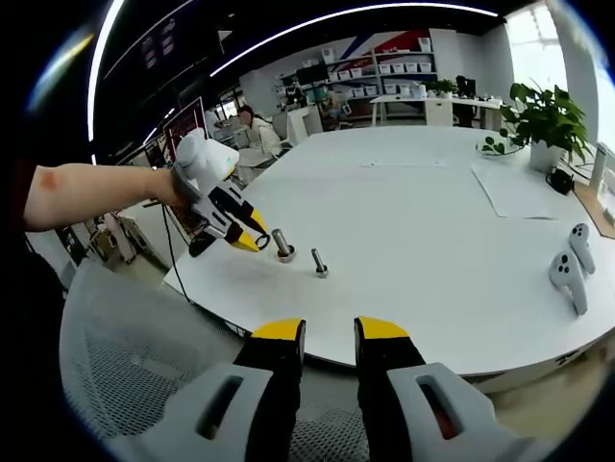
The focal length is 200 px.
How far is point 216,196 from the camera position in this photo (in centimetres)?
28.8

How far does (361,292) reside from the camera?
0.301 metres

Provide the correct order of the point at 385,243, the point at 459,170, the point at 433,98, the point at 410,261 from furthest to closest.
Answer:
the point at 433,98 > the point at 459,170 > the point at 385,243 > the point at 410,261

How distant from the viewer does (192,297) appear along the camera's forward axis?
1.238ft

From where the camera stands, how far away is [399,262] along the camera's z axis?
32.4 centimetres

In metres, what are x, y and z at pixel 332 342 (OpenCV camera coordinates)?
(0.016, 0.152, 0.250)

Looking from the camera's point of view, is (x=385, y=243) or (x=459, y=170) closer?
(x=385, y=243)

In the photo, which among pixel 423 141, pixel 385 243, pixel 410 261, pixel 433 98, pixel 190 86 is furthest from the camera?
pixel 190 86

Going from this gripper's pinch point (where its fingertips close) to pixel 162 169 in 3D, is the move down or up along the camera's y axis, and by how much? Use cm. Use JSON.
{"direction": "up", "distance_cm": 14.4}

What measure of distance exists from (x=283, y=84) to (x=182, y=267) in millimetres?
5622

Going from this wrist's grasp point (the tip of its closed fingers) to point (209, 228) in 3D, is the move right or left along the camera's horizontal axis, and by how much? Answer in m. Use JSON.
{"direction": "left", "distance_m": 0.169}

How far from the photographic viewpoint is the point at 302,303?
1.025 ft

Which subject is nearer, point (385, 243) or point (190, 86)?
point (385, 243)

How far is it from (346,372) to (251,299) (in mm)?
211

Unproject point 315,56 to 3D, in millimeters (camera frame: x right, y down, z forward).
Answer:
(-163, -4807, 4074)

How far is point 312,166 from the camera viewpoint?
2.509 ft

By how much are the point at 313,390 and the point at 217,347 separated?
0.584 ft

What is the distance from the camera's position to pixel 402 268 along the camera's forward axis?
1.029ft

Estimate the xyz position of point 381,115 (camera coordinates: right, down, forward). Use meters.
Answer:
(1.415, -2.735, 4.153)

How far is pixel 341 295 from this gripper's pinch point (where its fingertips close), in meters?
0.185

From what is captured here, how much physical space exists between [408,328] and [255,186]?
721 mm

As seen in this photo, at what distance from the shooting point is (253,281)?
14.80 inches

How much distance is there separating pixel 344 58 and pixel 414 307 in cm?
605.8

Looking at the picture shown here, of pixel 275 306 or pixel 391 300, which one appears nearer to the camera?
pixel 391 300

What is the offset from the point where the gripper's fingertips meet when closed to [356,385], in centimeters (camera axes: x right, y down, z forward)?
(3.1, 13.3, 6.6)

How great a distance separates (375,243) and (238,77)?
6723mm

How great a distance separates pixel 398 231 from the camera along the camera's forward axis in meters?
0.380
